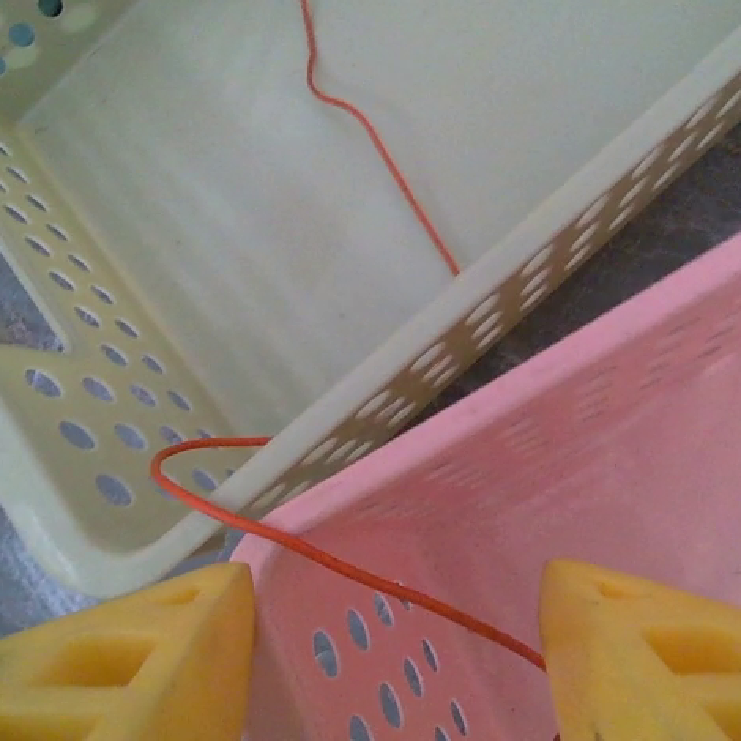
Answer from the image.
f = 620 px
On the horizontal axis of the image, the gripper is positioned relative to the yellow basket located at <235, 276> on the right.
In this photo, the way the yellow basket located at <235, 276> must go, left or right, to reach the pink basket located at <697, 442> is right.
The answer for where the pink basket located at <697, 442> is vertically in the image relative to the yellow basket located at <235, 276> is down.
